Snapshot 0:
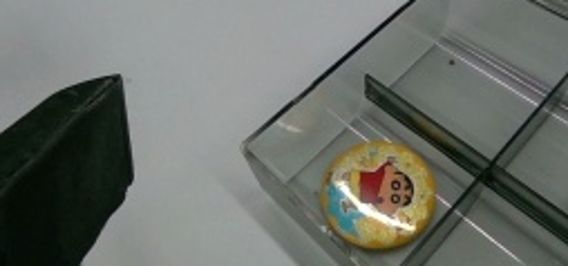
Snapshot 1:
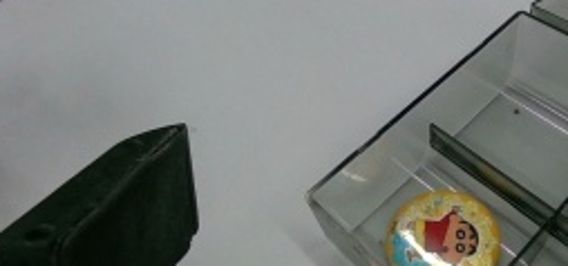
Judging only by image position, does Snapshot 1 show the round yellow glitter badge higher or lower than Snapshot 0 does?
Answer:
Lower.
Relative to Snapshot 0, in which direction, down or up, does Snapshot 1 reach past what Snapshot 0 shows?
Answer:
Up.
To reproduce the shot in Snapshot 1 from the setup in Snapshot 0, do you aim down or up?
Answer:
Up.
